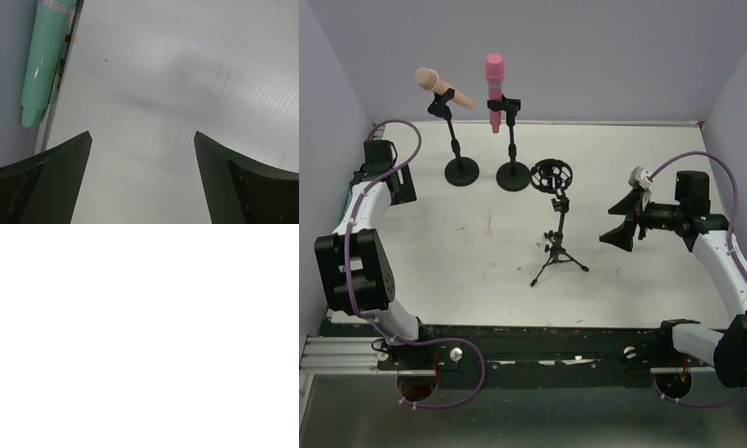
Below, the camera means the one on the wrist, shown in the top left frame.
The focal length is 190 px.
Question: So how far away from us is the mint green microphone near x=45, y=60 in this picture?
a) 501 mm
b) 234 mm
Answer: b

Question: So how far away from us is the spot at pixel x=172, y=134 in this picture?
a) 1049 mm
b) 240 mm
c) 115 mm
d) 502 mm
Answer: b

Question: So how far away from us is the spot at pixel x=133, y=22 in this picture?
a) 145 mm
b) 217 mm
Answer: b

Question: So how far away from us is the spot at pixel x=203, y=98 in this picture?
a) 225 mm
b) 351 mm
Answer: a

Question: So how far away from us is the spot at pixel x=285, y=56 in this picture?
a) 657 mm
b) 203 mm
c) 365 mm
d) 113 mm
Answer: b

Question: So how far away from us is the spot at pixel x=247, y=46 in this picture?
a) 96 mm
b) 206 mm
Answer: b

